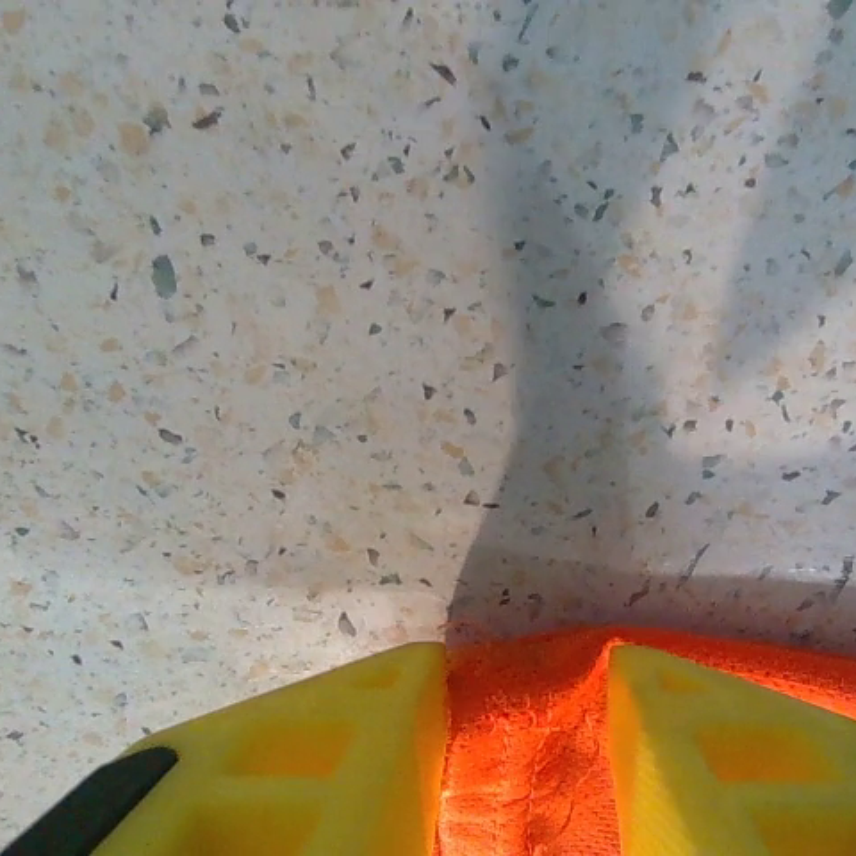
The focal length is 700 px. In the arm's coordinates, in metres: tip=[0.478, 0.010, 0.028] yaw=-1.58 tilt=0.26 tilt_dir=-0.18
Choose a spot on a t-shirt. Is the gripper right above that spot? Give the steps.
T-shirt: pixel (526, 739)
Where the gripper would land: (523, 635)
Error right in the picture ≈ 0.000 m
Error up in the picture ≈ -0.016 m
Picture right, in the arm's axes = (cos(yaw), sin(yaw)) = (cos(-1.58), sin(-1.58)) = (-0.009, -1.000)
Picture up, in the arm's axes = (-sin(yaw), cos(yaw)) = (1.000, -0.009)
Move = error right * picture right + error up * picture up = 0.000 * (-0.009, -1.000) + (-0.016) * (1.000, -0.009) = (-0.016, 0.000) m
New position = tip + move = (0.478, 0.010) + (-0.016, 0.000) = (0.462, 0.010) m
Distance to move = sqrt((-0.016)^2 + 0.000^2) = 0.016 m
Lined up (within 0.02 m)? 0.016 < 0.02, so yes
